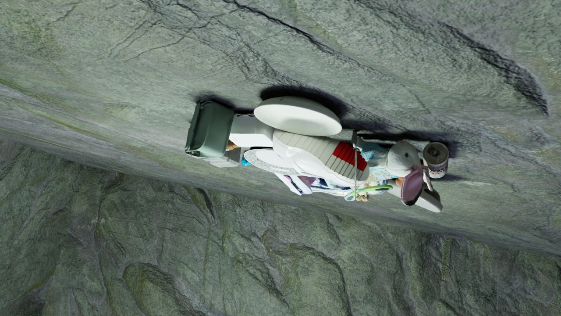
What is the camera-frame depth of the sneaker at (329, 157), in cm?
93.1
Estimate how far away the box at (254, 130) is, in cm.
97.2
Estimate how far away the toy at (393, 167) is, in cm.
89.5
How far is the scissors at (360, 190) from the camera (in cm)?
104.4
